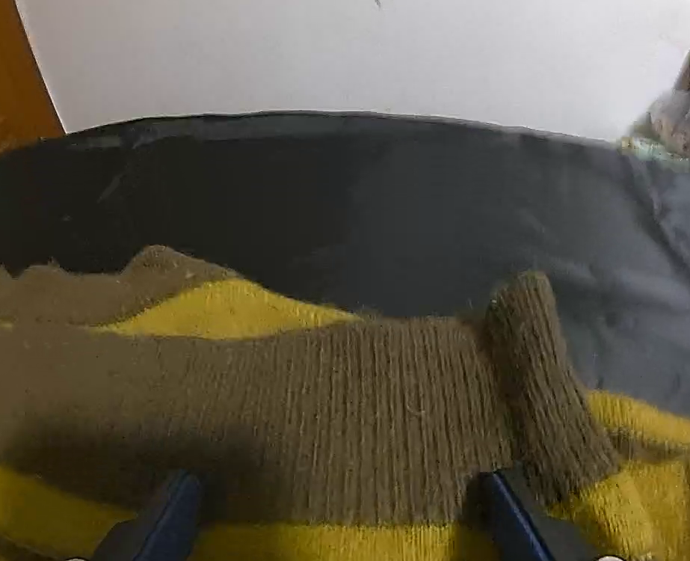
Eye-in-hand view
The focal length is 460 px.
### Any idea how far the spot at pixel (273, 4) is from the spot at pixel (404, 79)? Answer in cm. Roughly is fine. Tell me briefly.
44 centimetres or so.

### What's the depth to the spot at pixel (254, 20)? Answer in cm. Roughly is fine. Tell me briefly.
Maybe 117 centimetres.

### Relative to the camera, is the spot at pixel (424, 339) farther off than the spot at pixel (273, 4)? Write 1 for yes and 0 for no.
0

### i need the depth for the spot at pixel (232, 61)
Answer in cm. Roughly is fine. Tell me briefly.
126 centimetres, roughly.

### Can you tell how far the spot at pixel (404, 79) is from the camera? Answer in cm. Roughly is fine. Tell me briefly.
Estimated at 129 centimetres.

